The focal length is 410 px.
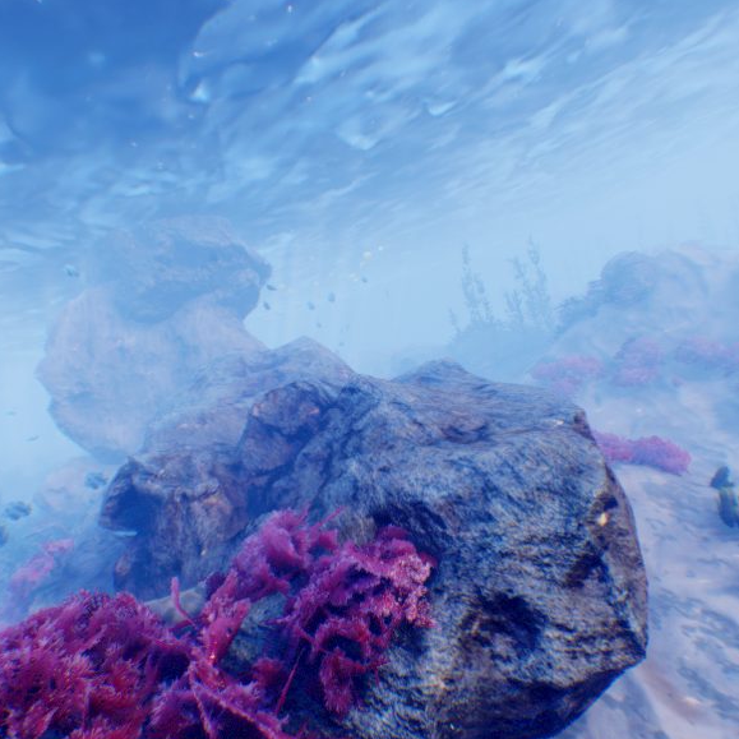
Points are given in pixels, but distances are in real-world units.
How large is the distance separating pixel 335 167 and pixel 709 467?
1878cm

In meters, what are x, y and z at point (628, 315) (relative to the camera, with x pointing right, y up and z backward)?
(11.36, 2.31, -17.66)

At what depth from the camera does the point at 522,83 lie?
1730 cm

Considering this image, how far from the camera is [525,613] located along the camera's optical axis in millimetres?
3413

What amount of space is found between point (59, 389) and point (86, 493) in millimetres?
4544

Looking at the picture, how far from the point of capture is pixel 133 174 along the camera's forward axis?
1543cm

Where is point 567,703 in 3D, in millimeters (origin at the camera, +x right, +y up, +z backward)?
(1653, -2796, -3267)

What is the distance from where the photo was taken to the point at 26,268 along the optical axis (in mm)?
21062

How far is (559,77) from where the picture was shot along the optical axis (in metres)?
17.7

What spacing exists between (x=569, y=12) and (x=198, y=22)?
11.7m

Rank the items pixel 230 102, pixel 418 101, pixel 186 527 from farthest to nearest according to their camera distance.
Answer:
pixel 418 101
pixel 230 102
pixel 186 527

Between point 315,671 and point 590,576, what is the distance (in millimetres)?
2484

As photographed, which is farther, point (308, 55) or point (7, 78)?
point (308, 55)

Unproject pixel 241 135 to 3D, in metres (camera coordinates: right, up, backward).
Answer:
(-4.54, 8.31, -15.04)

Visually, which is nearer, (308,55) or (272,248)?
(308,55)

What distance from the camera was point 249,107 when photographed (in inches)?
535

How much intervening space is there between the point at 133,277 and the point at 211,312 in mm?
3721

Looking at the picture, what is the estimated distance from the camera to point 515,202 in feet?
133

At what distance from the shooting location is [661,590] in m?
5.83

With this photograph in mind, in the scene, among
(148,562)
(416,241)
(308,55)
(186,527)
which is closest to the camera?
(186,527)

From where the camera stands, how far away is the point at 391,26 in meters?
11.8

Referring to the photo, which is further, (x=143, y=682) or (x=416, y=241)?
(x=416, y=241)

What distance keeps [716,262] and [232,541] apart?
2069 centimetres
